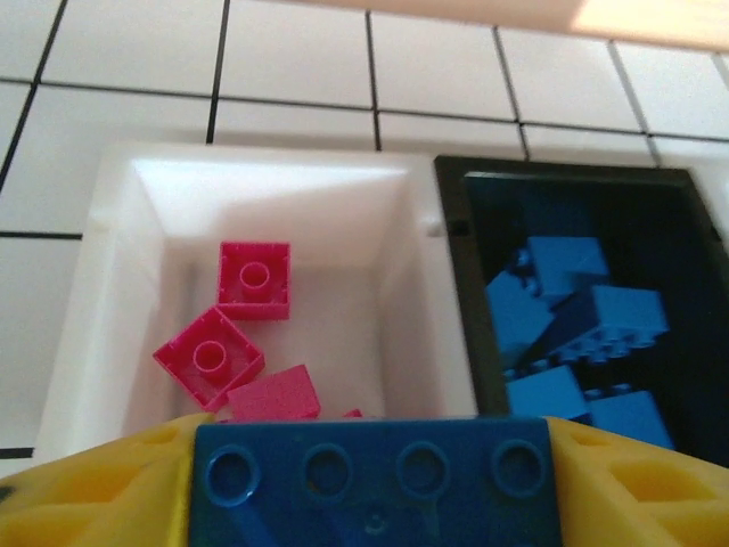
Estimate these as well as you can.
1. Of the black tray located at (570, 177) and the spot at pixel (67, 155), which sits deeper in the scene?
the spot at pixel (67, 155)
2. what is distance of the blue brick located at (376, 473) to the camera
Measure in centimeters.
6.9 cm
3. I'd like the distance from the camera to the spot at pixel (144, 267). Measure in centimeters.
16.8 cm
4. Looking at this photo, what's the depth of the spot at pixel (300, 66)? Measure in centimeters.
29.6 cm
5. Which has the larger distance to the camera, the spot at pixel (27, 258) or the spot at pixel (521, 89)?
the spot at pixel (521, 89)
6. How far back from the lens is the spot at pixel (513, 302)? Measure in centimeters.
20.4 cm
